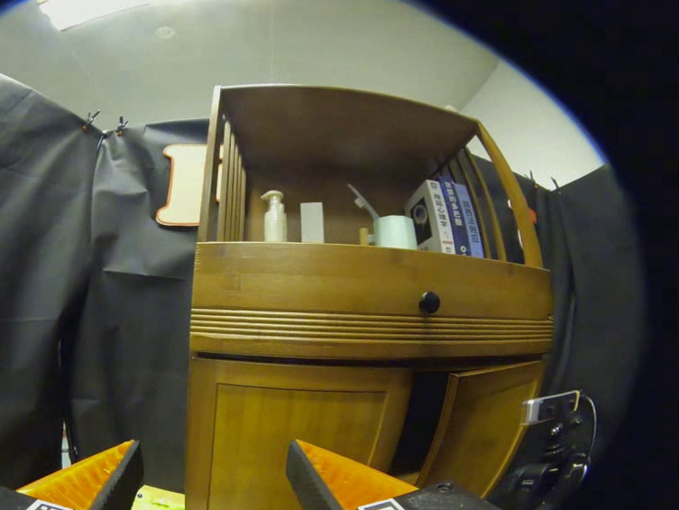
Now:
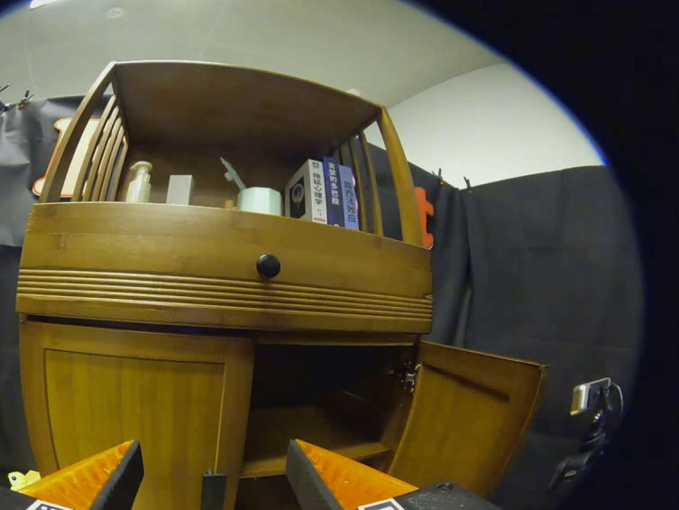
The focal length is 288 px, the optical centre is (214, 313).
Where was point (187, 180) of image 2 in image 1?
[317, 207]
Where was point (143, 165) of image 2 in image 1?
[275, 194]
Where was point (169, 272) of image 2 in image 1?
[342, 310]
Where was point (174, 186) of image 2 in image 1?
[306, 214]
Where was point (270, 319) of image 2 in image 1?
[428, 349]
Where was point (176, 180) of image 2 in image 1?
[307, 208]
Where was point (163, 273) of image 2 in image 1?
[336, 311]
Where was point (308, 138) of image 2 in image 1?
[416, 155]
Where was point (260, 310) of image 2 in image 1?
[420, 343]
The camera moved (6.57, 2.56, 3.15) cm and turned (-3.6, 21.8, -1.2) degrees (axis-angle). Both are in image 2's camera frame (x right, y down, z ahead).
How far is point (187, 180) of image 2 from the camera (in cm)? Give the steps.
Match in image 1: (317, 207)
Lens distortion: too large to triangulate
Depth by eye ≈ 54.5 cm
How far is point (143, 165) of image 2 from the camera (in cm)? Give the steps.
Match in image 1: (275, 194)
Lens distortion: too large to triangulate
Depth by eye ≈ 49.5 cm
